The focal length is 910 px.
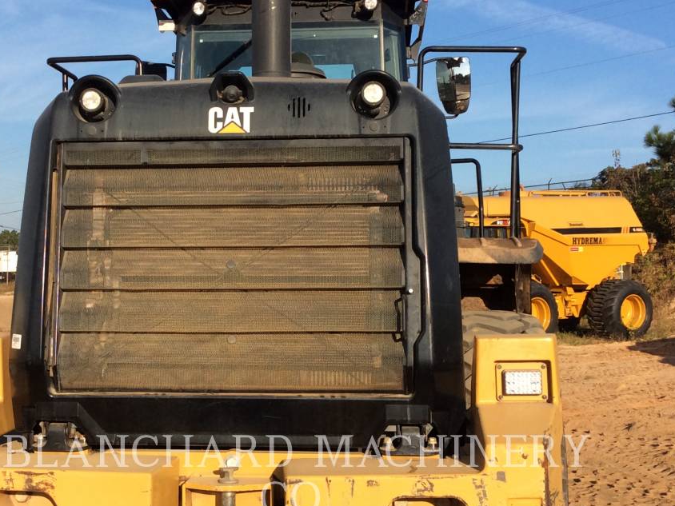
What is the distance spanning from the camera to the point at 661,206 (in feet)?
74.8

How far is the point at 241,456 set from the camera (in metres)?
3.62

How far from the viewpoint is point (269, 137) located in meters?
3.73

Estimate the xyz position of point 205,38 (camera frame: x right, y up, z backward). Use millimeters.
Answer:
(-840, 1360, -5727)

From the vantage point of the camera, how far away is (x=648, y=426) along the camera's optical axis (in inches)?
379

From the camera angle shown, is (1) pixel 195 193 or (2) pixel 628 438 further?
(2) pixel 628 438

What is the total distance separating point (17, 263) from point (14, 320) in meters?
0.24

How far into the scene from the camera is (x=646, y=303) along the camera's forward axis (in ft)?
55.7

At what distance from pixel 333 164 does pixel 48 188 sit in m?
1.19

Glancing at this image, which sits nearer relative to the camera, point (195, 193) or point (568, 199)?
point (195, 193)

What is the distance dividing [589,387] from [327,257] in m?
9.24

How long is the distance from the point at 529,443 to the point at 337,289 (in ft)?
3.14

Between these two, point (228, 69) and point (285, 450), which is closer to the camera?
point (285, 450)

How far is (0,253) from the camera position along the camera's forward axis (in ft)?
186

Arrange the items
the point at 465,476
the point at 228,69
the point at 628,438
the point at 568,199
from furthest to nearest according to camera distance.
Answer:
the point at 568,199 > the point at 628,438 > the point at 228,69 > the point at 465,476

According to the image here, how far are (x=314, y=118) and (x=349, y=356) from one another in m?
0.98

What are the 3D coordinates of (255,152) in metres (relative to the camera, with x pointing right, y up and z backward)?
(-0.34, 0.41, -3.72)

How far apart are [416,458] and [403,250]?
82cm

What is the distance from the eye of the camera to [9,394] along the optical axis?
369cm

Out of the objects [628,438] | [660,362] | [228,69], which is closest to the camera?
[228,69]

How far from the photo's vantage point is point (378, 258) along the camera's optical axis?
3702mm

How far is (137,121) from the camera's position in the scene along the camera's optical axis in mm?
3759

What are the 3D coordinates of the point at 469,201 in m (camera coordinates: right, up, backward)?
(2.44, 0.95, -17.10)
